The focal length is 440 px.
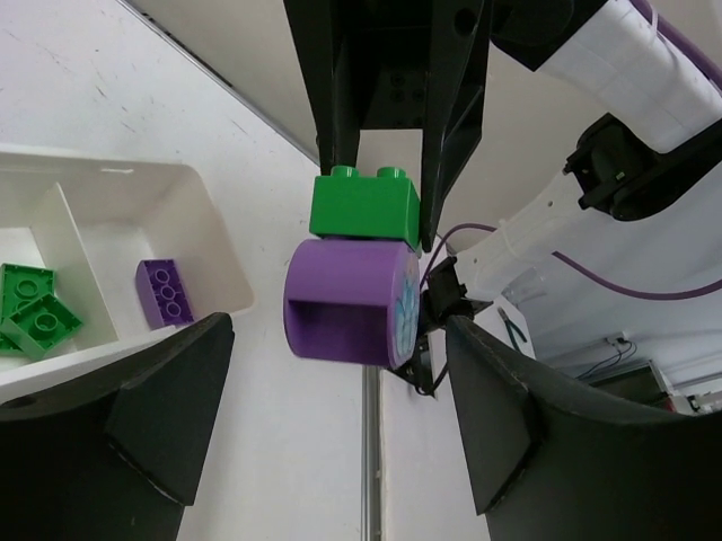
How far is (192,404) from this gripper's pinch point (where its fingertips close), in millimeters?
53

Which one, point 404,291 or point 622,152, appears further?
point 622,152

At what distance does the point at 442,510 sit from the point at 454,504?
2.9 cm

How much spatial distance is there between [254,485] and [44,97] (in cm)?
40.6

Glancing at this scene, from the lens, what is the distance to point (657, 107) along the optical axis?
0.337 metres

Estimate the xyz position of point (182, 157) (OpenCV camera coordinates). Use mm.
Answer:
(-196, -135, 507)

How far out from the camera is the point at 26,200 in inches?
12.47

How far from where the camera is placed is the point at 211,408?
0.131 meters

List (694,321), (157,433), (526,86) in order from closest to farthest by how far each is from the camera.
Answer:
(157,433)
(526,86)
(694,321)

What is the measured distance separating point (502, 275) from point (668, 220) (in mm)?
736

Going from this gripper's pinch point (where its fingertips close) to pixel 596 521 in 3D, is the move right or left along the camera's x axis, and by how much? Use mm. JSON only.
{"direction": "right", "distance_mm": 40}

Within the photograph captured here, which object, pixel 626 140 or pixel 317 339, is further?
pixel 626 140

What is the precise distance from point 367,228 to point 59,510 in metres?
0.100

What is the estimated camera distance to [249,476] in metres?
0.391

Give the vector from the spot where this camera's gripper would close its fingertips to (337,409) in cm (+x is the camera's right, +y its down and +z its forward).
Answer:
(-1.2, 13.9, 36.0)

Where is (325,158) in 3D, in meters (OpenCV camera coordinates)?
(-0.010, -0.044, 0.168)

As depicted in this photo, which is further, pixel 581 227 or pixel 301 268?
pixel 581 227

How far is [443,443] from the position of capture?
63.0 cm

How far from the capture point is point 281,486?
0.410m

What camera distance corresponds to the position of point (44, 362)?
0.231m

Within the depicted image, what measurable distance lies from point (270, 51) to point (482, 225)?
1.636 feet

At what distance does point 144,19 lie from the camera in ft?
1.919

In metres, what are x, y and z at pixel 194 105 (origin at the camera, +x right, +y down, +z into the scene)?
(-0.203, -0.218, 0.566)

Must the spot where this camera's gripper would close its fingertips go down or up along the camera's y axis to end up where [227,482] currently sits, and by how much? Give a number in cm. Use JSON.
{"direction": "down", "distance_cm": 16.0}

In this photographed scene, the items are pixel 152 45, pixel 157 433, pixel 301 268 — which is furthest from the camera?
pixel 152 45

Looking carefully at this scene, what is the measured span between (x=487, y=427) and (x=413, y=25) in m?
0.157

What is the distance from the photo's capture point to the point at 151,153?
1.561ft
